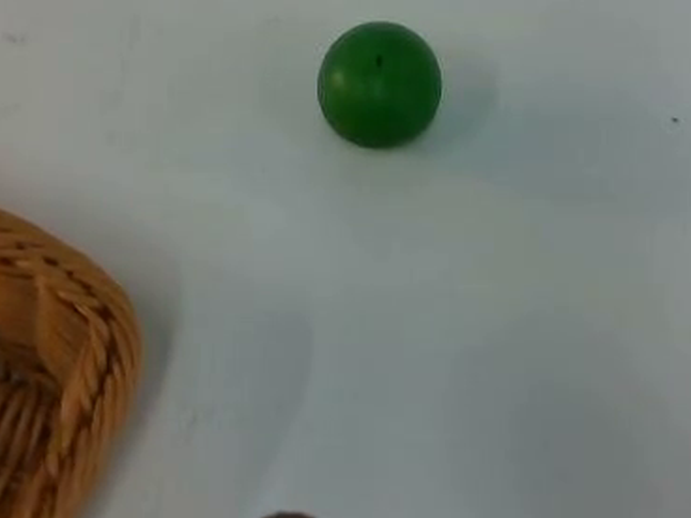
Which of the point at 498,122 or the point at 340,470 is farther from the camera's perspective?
the point at 498,122

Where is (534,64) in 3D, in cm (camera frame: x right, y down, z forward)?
(7.1, -7.3, 43.1)

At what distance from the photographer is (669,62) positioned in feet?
1.40

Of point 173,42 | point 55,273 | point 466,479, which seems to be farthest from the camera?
point 173,42

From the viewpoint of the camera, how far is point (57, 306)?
1.123 ft

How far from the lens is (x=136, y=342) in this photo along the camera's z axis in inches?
13.65

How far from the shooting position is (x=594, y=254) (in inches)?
15.78

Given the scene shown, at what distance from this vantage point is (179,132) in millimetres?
431

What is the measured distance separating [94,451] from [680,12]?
0.27m

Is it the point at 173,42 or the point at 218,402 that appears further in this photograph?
the point at 173,42

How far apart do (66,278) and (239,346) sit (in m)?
0.08

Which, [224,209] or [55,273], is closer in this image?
[55,273]

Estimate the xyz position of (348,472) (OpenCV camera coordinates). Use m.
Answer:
(0.001, 0.071, 0.378)

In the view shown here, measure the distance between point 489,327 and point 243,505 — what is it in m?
0.10

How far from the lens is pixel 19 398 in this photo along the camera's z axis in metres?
0.39

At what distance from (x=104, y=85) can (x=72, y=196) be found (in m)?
0.05

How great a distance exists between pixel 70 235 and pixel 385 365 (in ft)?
0.41

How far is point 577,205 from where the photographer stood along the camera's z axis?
16.08 inches

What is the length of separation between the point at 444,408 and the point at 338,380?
3.7 centimetres

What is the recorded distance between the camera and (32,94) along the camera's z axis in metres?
0.44

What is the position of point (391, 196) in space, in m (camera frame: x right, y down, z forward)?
(0.017, -0.023, 0.415)

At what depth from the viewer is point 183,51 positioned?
44.4 centimetres

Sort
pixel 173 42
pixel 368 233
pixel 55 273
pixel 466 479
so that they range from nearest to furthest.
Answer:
1. pixel 55 273
2. pixel 466 479
3. pixel 368 233
4. pixel 173 42
